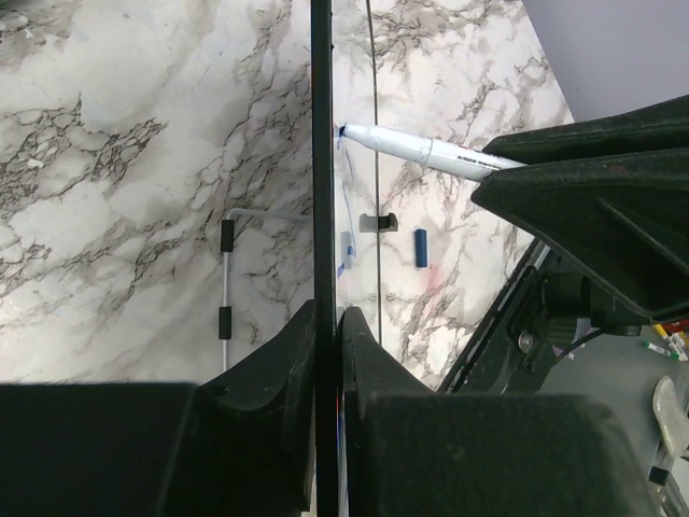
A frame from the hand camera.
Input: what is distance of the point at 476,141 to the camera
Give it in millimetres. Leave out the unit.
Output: 535
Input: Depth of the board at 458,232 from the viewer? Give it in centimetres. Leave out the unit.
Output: 50.6
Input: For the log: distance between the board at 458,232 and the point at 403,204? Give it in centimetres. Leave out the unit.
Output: 9.1
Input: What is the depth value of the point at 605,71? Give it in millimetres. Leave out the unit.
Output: 630
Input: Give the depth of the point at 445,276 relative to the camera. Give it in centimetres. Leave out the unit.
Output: 48.9
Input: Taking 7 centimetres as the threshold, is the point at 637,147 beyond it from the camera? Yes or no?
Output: yes
